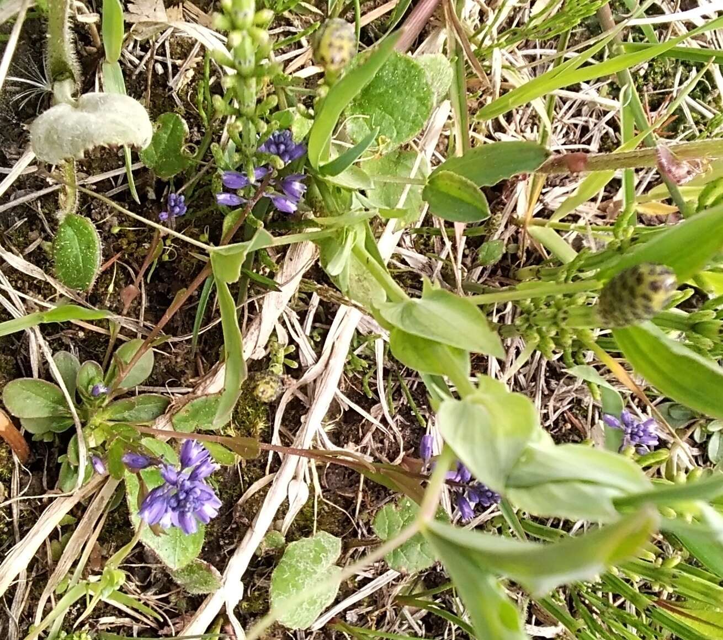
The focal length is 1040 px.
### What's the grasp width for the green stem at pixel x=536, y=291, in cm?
0.2 centimeters

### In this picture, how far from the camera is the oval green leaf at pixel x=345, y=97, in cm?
17.0 centimeters

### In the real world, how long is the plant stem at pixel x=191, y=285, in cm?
5.4 centimeters

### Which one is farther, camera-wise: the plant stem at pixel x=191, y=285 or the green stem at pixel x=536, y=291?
The plant stem

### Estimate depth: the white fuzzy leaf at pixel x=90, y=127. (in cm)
18.0 centimeters

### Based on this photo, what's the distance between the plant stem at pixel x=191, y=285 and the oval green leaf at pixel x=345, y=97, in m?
0.059 meters

